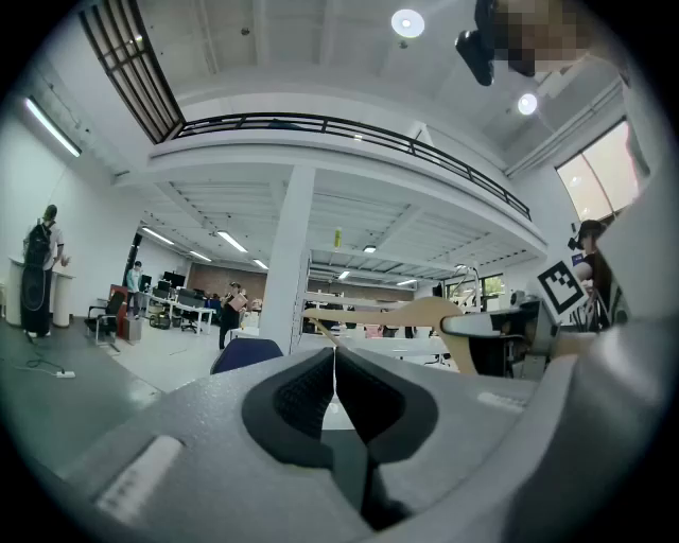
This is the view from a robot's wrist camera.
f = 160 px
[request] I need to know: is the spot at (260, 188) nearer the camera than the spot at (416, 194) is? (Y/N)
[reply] N
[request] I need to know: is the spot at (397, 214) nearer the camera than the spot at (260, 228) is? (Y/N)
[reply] Y
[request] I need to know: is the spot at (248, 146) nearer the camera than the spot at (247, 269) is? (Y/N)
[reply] Y
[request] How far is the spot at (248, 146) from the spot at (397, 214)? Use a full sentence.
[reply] The spot at (397, 214) lies at a distance from the spot at (248, 146) of about 7.6 ft.
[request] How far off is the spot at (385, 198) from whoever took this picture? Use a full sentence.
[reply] The spot at (385, 198) lies at roughly 7.1 ft from the camera.
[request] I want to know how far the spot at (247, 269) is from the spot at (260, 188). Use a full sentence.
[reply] The direct distance between the spot at (247, 269) and the spot at (260, 188) works out to 11.9 ft.
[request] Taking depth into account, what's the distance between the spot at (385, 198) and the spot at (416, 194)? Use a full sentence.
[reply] The spot at (416, 194) lies at a distance from the spot at (385, 198) of about 2.0 ft.
